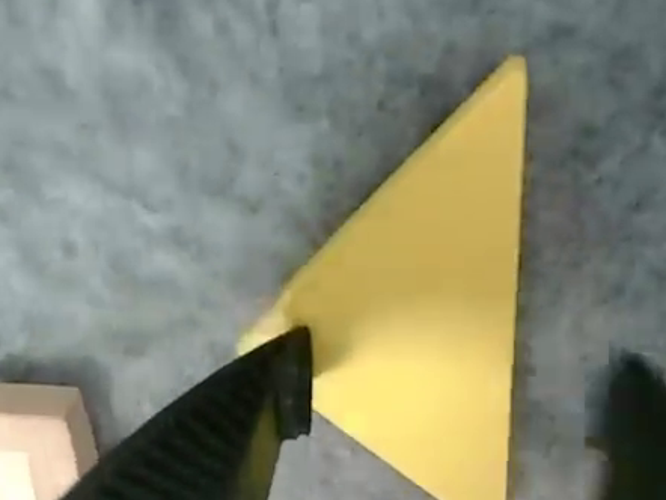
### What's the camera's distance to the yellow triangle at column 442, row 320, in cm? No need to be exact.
11

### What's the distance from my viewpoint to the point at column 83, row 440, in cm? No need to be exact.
13

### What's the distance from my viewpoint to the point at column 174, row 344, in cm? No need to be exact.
13

